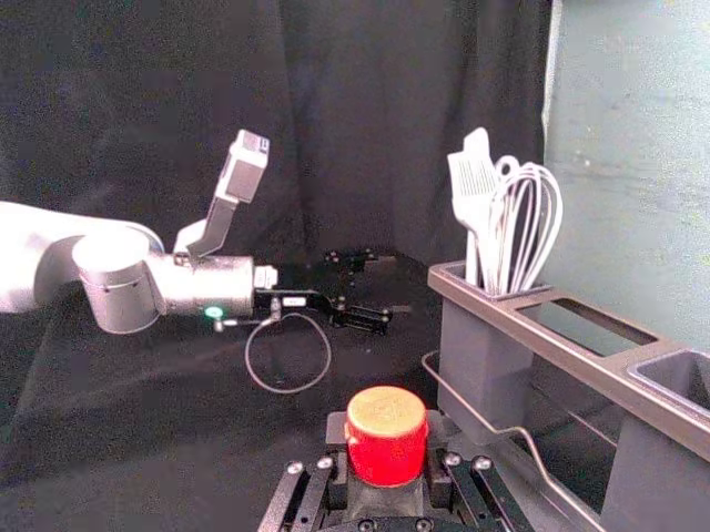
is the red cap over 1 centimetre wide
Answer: Yes
